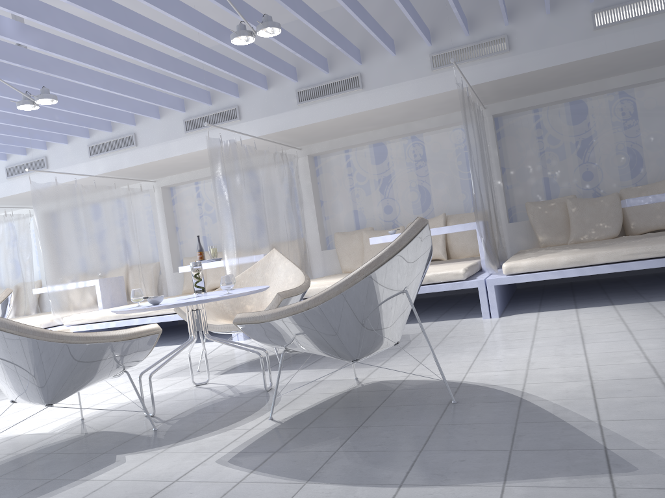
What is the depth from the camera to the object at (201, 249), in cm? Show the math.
Edge pixels: (198, 235), (201, 260)
True size across the line of sight ~ 29.2 cm
Size in pixels = sqrt((201 - 198)**2 + (260 - 235)**2) = 25 px
Focal length ~ 580 px
Distance from the camera = focal length * true size / size in pixels = 580 * 29.2 / 25 = 677.4 cm
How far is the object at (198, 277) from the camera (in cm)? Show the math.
Edge pixels: (195, 261), (200, 293)
True size across the line of sight ~ 17.5 cm
Size in pixels = sqrt((200 - 195)**2 + (293 - 261)**2) = 32 px
Distance from the camera = focal length * true size / size in pixels = 580 * 17.5 / 32 = 317.2 cm
